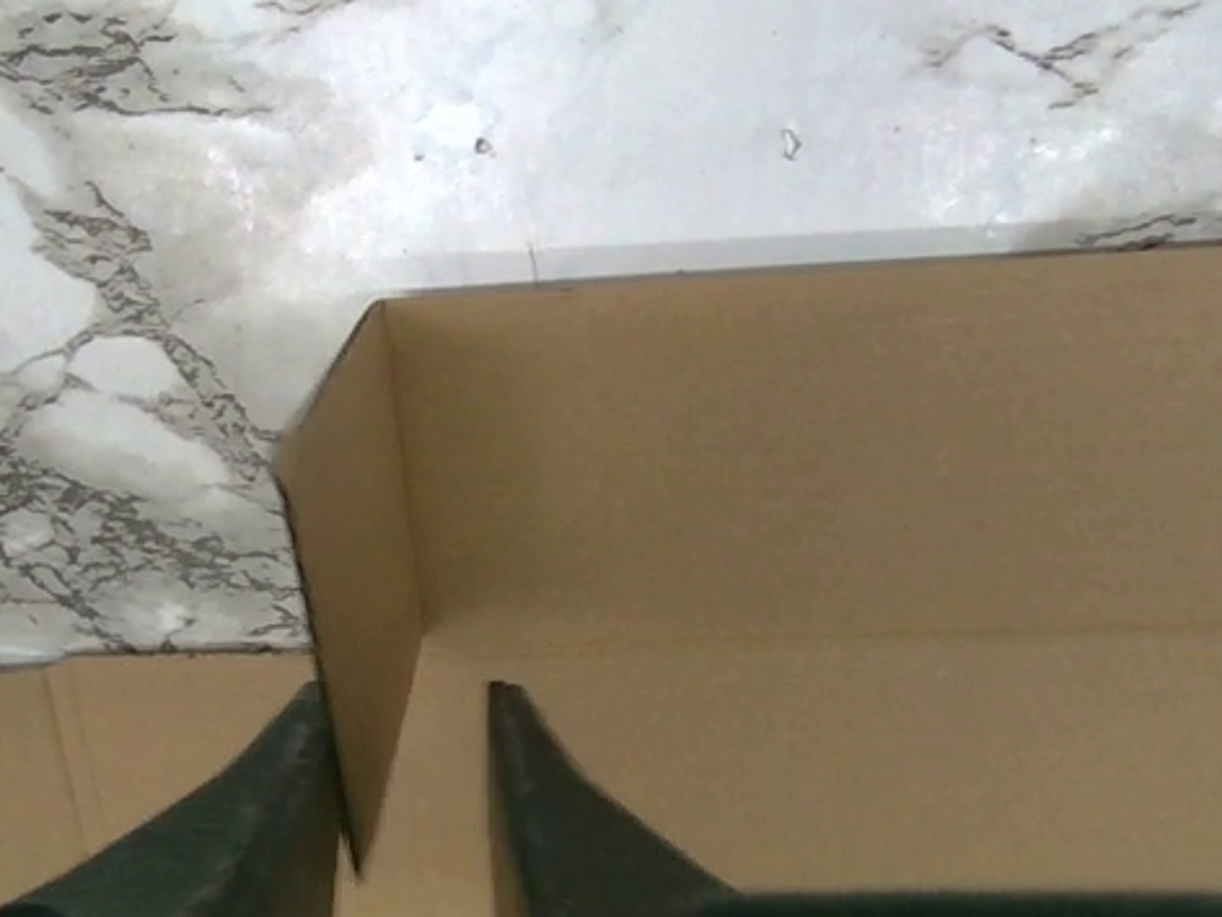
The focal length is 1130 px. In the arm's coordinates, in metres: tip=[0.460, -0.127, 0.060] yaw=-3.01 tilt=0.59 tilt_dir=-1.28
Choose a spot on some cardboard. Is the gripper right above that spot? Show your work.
Cardboard: at (995, 573)
Where the gripper would land: (446, 611)
Offset right in the image ≈ 0.086 m
Offset up in the image ≈ 0.010 m
Image right, in the arm's axes = (cos(yaw), sin(yaw)) = (cos(-3.01), sin(-3.01)) = (-0.991, -0.131)
Image up, in the arm's axes = (-sin(yaw), cos(yaw)) = (0.131, -0.991)
Move = offset right × image right + offset up × image up = 0.086 × (-0.991, -0.131) + 0.010 × (0.131, -0.991) = (-0.084, -0.021) m
New position = tip + move = (0.460, -0.127) + (-0.084, -0.021) = (0.376, -0.148) m
Length of the move = √((-0.084)² + (-0.021)²) = 0.087 m
Lined up (within 0.02 m)? 0.087 ≥ 0.02, so no
